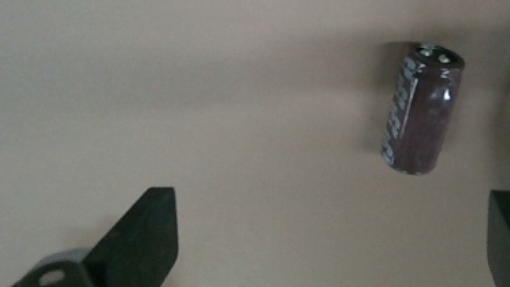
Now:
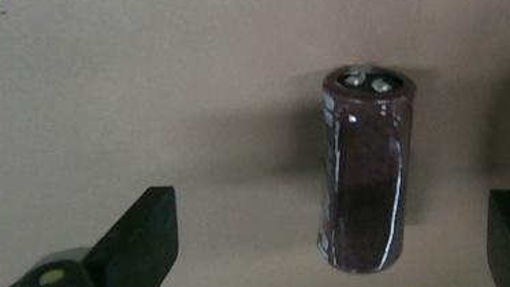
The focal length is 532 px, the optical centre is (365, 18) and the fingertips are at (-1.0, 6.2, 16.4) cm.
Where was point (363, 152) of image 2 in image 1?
[427, 99]
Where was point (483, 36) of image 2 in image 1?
out of view
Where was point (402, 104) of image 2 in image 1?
[456, 73]
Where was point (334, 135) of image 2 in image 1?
[410, 87]
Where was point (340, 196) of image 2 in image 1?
[406, 126]
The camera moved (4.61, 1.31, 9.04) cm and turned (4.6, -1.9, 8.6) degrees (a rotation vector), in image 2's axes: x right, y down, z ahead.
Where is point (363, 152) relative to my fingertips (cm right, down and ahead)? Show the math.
Same point in image 1: (427, 99)
Lens distortion: small
Corrected for the turn = (427, 99) rotated by (-4.6, 1.9, -8.6) degrees = (461, 132)
Shift in x = 461 - 363 = 98 px
Pixels from centre = 461 - 365 = 96 px
Depth = (focal length * move right - pixels from centre * move ahead) / shift = (532 * 4.61 - 96 * 9.04) / 98 = (2452.52 - 867.84) / 98 = 1584.68 / 98 = 16.2 cm
Right of the camera = (x - centre x) * depth / focal length = (363 - 365) * 16.2 / 532 = -0.1 cm
Down from the camera = (y - centre y) * depth / focal length = (152 - 18) * 16.2 / 532 = 4.1 cm
From the fingertips = (right, down, depth) - fingertips = (-0.1, 4.1, 16.2) - (-1.0, 6.2, 16.4) = (0.9, -2.1, -0.2) cm
Between the fingers? no
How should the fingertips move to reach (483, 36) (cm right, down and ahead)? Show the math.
Same point in image 1: out of view, so can't triangulate
Depth by eye ~ 18.0 cm
Right of the camera = (x - centre x) * depth / focal length = (483 - 365) * 18.0 / 532 = 4.0 cm
Down from the camera = (y - centre y) * depth / focal length = (36 - 18) * 18.0 / 532 = 0.6 cm
From the fingertips = (right, down, depth) - fingertips = (4.0, 0.6, 18.0) - (-1.0, 6.2, 16.4) = (5.0, -5.6, 1.6) cm
Between the fingers? no
